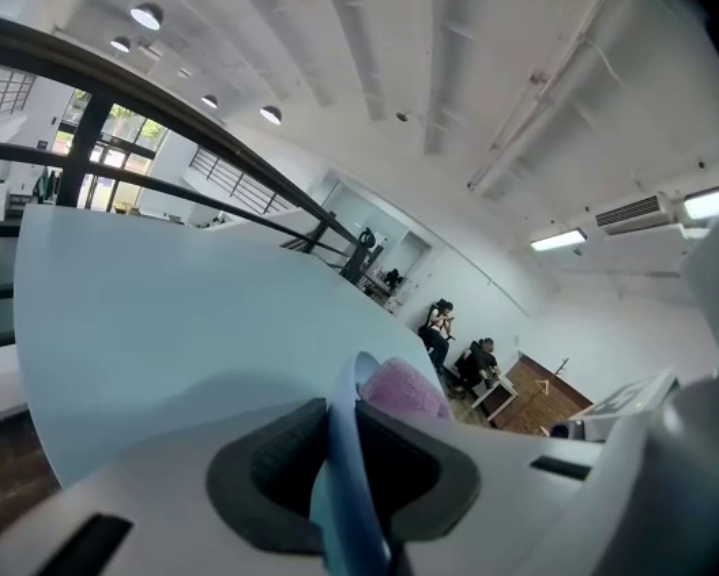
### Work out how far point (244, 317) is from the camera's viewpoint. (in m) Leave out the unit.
0.3

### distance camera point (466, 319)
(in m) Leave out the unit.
3.9

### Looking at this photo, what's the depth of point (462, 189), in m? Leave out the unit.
3.8

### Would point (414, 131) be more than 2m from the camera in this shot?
Yes

